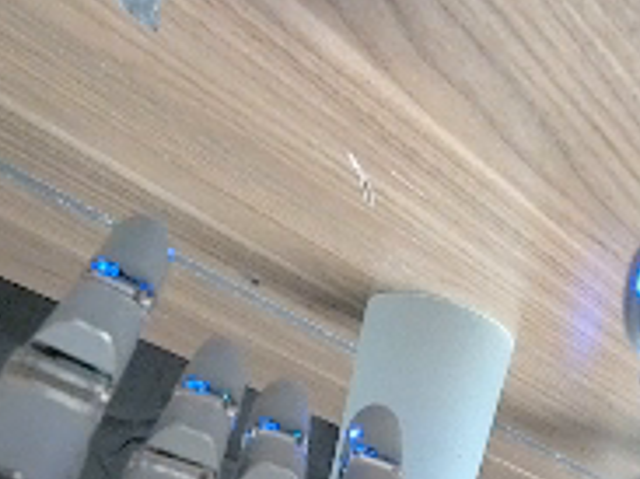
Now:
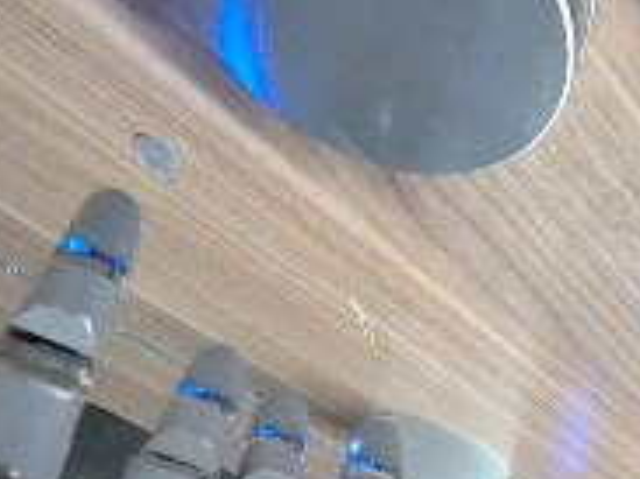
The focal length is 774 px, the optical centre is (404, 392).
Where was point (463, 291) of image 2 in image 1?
[467, 131]
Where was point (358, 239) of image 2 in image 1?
[356, 79]
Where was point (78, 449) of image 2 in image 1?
hidden
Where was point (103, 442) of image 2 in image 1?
hidden
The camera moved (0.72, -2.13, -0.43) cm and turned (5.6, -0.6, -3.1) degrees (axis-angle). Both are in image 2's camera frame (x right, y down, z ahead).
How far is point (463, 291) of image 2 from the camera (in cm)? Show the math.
Same point in image 1: (467, 131)
Lens distortion: small, but non-square pixels can throw off triangulation
Depth by eye ≈ 27.1 cm
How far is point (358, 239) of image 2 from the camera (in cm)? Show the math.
Same point in image 1: (356, 79)
Lens distortion: small, but non-square pixels can throw off triangulation
Depth by eye ≈ 26.4 cm
